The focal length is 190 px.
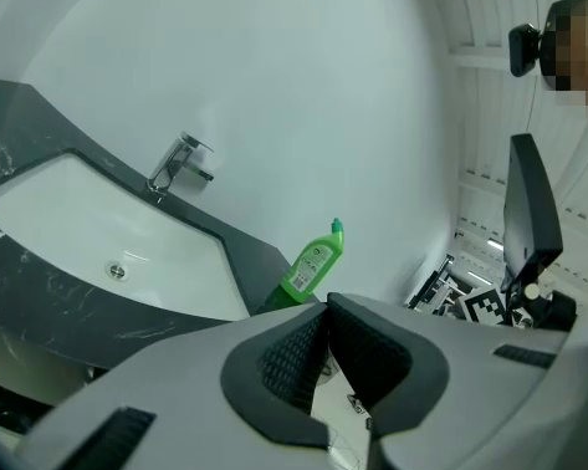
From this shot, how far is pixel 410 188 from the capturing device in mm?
1193

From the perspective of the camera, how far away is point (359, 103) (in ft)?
2.104

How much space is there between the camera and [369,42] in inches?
19.36

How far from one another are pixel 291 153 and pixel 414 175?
104.0 cm

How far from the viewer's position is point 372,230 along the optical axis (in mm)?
1160

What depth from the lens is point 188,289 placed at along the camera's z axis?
29.7cm

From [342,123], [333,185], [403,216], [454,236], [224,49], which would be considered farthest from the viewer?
[454,236]

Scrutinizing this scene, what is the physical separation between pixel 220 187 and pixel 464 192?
3399 millimetres

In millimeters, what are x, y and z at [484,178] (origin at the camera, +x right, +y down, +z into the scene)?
(2492, -664, 1642)

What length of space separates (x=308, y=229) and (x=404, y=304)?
3.125 m

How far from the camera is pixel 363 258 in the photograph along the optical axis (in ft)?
4.192

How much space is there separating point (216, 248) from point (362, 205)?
78.4cm

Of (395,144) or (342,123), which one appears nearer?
(342,123)

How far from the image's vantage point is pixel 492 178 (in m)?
1.529

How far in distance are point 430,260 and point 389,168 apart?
267.7cm

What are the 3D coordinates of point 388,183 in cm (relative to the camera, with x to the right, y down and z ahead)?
(57.1, -30.6, 101.3)

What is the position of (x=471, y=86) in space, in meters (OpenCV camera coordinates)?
(1.533, -1.270, 0.868)

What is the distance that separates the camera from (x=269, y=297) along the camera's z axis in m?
0.414

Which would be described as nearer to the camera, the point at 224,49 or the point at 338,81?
the point at 224,49

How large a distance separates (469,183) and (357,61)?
2.463m

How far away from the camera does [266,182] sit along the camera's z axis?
0.642 meters

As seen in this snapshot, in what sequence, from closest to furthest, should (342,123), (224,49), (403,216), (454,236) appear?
(224,49), (342,123), (403,216), (454,236)
